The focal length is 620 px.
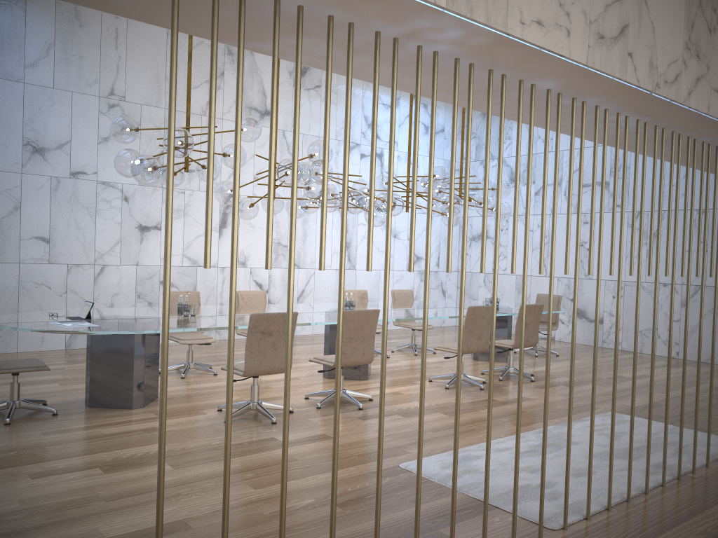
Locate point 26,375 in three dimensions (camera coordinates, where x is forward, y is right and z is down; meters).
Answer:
(7.22, -3.86, 1.23)

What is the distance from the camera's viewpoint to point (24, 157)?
28.4 ft

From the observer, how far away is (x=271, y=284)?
11.2 m

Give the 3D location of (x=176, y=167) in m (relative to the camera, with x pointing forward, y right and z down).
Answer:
(6.93, -2.04, -1.14)

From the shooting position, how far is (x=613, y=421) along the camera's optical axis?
3.85 meters

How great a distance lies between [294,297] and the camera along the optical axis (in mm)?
11536

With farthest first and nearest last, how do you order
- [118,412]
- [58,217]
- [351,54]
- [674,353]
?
[674,353]
[58,217]
[118,412]
[351,54]

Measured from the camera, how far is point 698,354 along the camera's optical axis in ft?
15.1

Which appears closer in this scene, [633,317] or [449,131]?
[633,317]

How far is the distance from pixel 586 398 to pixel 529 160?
4706mm

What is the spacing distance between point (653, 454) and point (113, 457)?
418cm

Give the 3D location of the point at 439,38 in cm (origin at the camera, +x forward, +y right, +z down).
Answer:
(273, 36, -102)

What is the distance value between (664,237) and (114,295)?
358 inches

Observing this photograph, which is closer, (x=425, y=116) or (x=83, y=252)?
(x=83, y=252)

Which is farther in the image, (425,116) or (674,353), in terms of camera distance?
(425,116)

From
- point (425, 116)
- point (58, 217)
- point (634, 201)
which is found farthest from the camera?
point (425, 116)

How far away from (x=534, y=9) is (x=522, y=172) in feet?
34.7

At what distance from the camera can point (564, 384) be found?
7824mm

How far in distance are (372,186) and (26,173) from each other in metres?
7.77

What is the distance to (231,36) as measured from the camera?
9.24 feet

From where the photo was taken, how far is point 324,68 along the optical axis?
128 inches

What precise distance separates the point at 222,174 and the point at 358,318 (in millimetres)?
5348

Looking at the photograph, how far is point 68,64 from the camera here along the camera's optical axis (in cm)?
895
